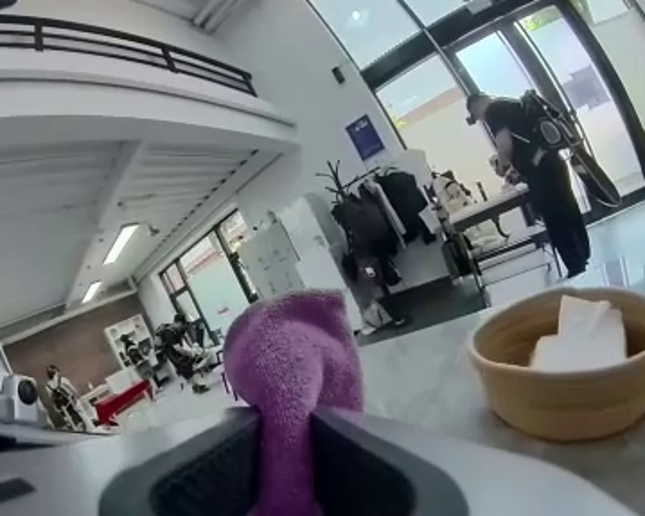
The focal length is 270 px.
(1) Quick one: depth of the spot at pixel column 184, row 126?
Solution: Somewhere near 1.917m.
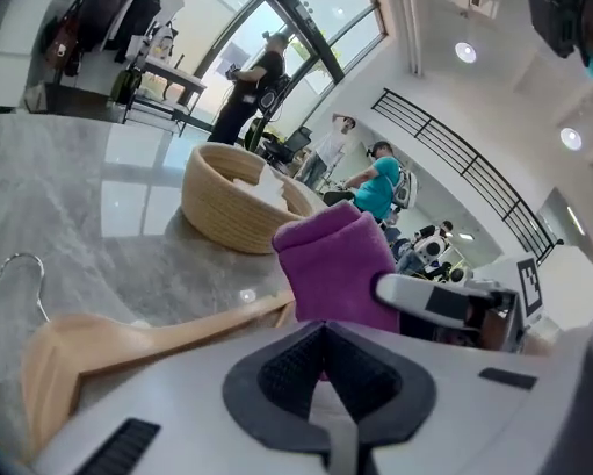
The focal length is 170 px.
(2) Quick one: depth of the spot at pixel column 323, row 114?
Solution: Somewhere near 3.448m.
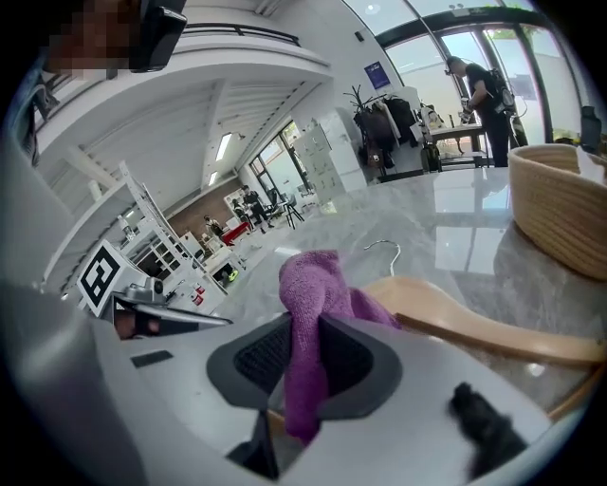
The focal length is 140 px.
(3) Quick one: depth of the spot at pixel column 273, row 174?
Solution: Somewhere near 4.734m.
